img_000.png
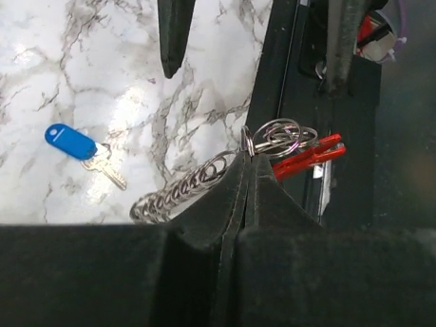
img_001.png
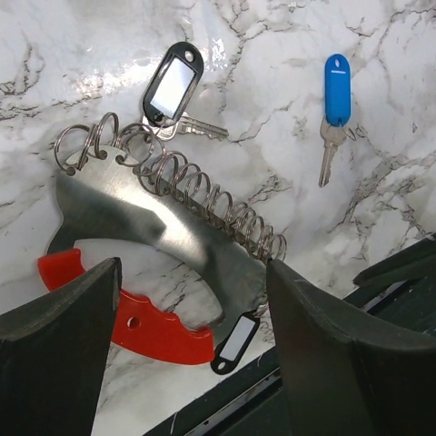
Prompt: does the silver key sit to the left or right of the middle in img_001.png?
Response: right

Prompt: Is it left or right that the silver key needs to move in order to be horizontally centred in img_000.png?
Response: right

